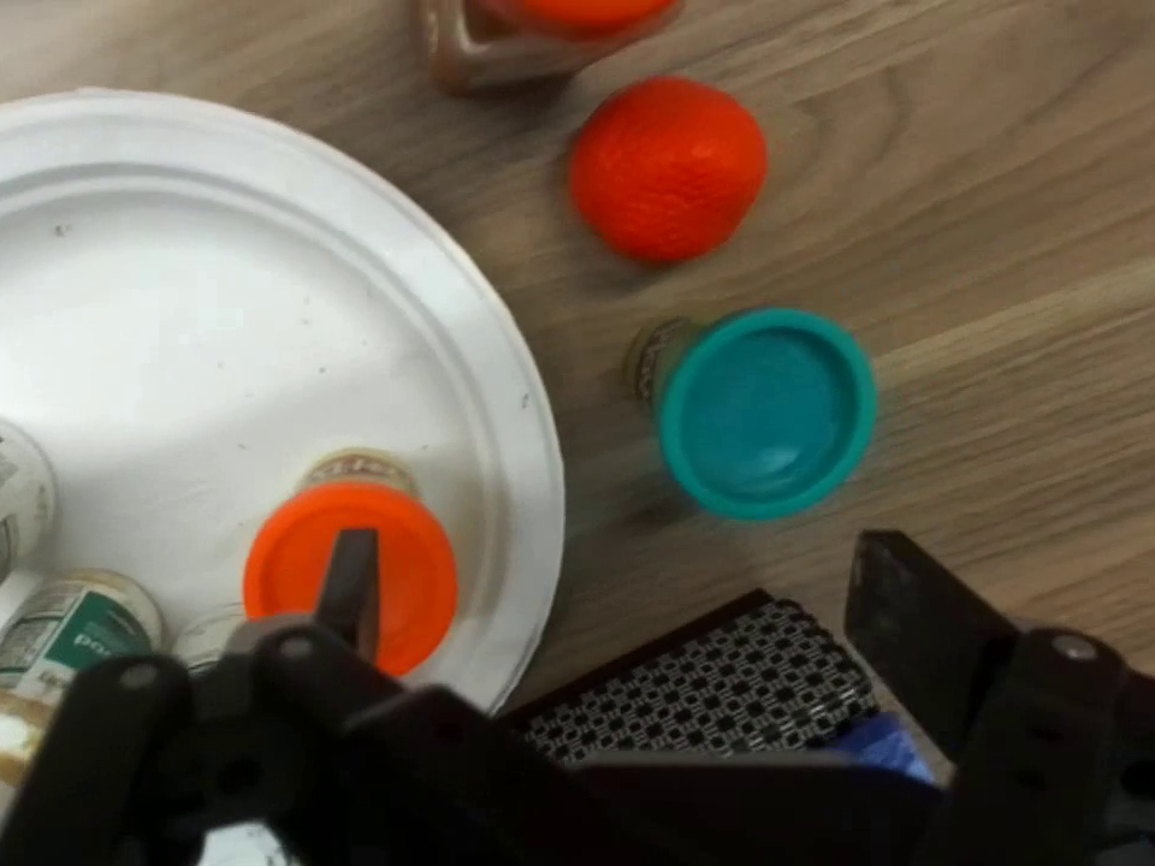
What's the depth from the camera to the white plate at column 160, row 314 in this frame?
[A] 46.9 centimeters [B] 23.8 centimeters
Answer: B
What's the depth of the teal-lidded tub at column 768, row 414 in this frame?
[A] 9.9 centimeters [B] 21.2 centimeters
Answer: B
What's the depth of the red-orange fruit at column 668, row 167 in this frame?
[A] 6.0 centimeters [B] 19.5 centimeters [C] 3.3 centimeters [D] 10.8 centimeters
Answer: B
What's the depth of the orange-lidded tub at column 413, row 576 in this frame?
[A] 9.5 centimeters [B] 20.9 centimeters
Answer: B
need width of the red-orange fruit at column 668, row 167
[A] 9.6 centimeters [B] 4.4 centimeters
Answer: B
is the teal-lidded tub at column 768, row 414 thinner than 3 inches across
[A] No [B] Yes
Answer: B
